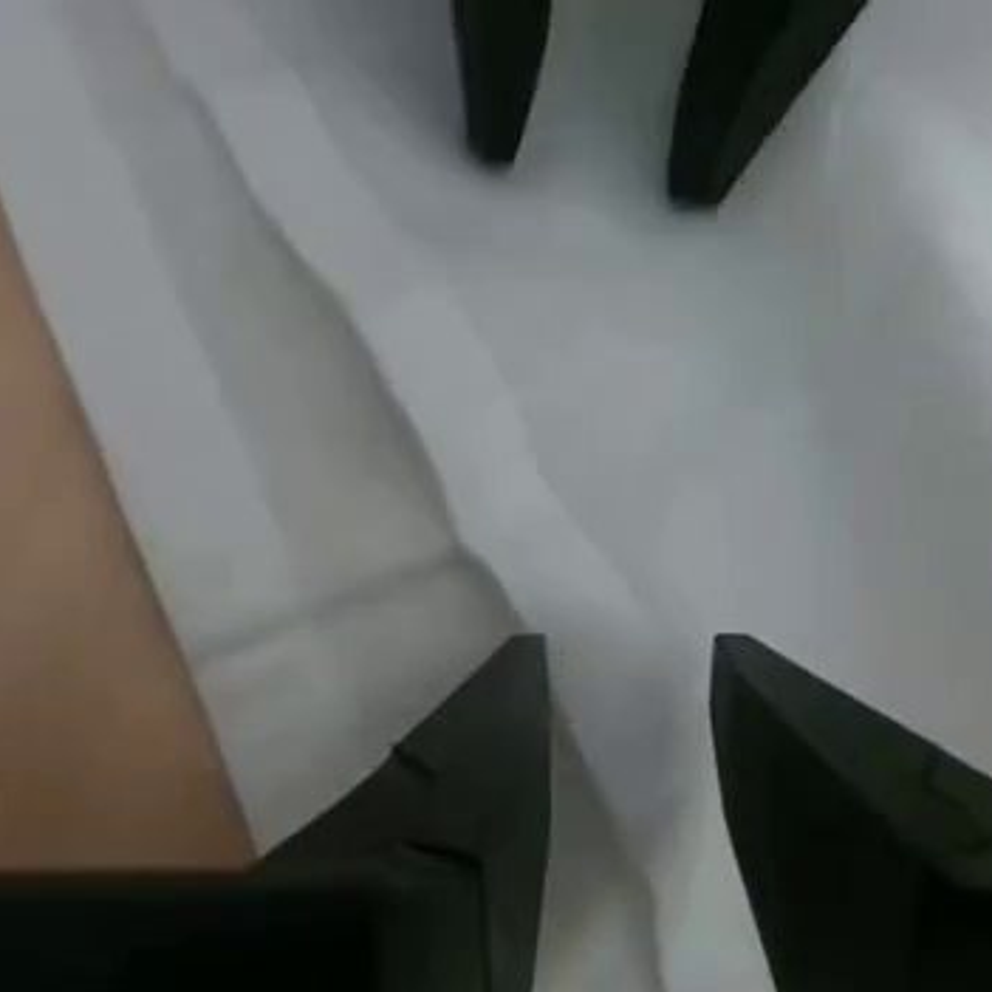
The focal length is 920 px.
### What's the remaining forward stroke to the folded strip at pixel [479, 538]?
About 1.1 centimetres

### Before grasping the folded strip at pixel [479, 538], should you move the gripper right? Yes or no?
No

